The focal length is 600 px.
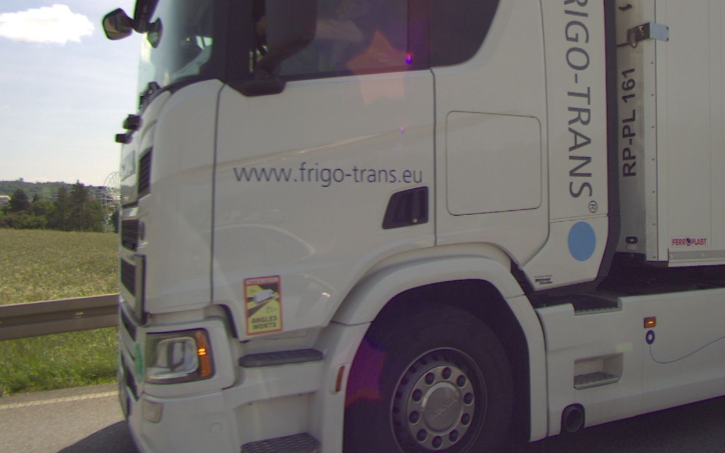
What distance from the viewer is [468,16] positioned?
305cm

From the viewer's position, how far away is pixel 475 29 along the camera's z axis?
9.83ft

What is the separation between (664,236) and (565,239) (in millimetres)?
882

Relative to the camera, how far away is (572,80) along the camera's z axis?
358 centimetres

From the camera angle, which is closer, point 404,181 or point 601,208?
point 404,181

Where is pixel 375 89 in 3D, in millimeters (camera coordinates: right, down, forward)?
(76, -728, 3308)

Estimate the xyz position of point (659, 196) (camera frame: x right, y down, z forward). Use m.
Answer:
(1.96, -0.19, 3.87)

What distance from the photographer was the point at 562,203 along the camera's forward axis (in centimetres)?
352

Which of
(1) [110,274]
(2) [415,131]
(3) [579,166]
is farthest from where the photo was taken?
(1) [110,274]

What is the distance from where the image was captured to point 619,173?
372 cm

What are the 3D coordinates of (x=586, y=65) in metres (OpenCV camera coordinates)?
(1.40, -0.97, 3.66)

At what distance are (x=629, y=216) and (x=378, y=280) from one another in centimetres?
174

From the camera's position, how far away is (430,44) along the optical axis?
10.4 ft

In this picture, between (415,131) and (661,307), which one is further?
(661,307)

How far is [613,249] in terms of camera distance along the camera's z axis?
3.79 metres

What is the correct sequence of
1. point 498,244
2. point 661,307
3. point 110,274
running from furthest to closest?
1. point 110,274
2. point 661,307
3. point 498,244

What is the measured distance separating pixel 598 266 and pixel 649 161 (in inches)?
32.0

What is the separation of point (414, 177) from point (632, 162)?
158 centimetres

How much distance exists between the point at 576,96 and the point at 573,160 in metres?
0.38

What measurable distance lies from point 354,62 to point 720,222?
290cm

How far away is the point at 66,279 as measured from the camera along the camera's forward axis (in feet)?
47.7

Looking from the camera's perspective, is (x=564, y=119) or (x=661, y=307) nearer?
(x=564, y=119)

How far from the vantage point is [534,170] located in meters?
3.42
